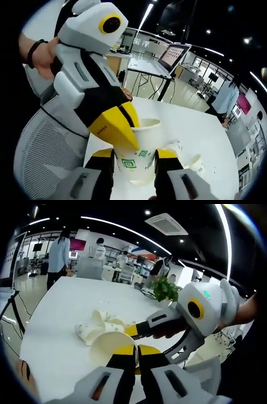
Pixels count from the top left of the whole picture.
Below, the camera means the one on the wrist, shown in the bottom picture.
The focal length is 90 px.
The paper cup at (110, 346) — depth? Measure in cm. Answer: Approx. 11.3 centimetres.
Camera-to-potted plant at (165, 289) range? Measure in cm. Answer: Approx. 79.4 centimetres.
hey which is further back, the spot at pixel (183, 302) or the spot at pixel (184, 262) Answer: The spot at pixel (184, 262).
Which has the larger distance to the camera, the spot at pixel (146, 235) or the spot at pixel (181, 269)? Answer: The spot at pixel (181, 269).
